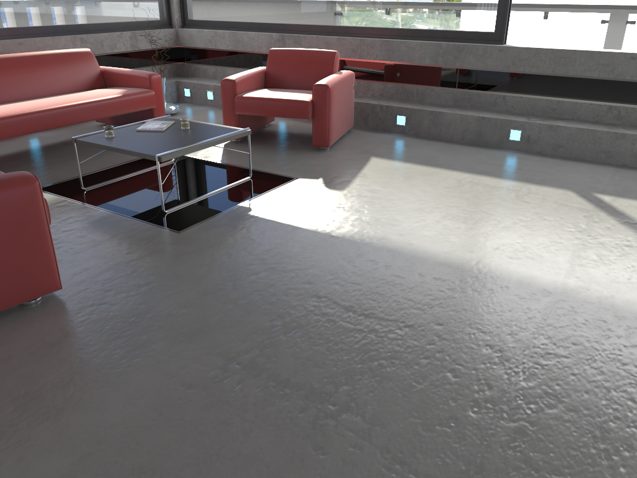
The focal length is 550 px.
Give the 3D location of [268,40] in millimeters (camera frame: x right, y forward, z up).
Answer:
(-659, 7257, 2615)

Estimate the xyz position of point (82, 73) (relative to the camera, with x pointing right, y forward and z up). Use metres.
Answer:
(-2.56, 5.99, 1.79)

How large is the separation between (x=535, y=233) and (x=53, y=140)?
4.94m

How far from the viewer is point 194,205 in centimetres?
417

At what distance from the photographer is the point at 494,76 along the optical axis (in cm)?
589

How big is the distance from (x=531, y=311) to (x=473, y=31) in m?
4.17

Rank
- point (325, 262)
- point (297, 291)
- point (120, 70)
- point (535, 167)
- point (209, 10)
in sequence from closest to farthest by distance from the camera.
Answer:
1. point (297, 291)
2. point (325, 262)
3. point (535, 167)
4. point (120, 70)
5. point (209, 10)

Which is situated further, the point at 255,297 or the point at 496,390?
the point at 255,297

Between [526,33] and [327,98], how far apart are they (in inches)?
160

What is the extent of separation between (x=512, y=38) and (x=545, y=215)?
4.89 meters

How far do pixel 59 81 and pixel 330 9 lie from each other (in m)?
3.28

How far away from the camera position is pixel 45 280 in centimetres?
281

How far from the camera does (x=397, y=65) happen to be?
6.42 meters

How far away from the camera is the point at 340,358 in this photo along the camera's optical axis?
95.9 inches

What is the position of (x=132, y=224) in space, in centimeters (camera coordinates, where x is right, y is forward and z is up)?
(-129, 382, 10)

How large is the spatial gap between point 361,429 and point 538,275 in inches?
64.8

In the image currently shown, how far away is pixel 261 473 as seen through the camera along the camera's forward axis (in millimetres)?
1853

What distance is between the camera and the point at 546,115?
18.8 ft

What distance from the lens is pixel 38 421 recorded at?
207 cm

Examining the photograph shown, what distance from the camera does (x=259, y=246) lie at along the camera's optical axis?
3500 mm

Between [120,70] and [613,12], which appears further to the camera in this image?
[613,12]

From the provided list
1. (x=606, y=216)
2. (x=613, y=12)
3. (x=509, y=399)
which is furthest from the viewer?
(x=613, y=12)

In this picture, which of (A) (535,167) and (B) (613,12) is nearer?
(A) (535,167)
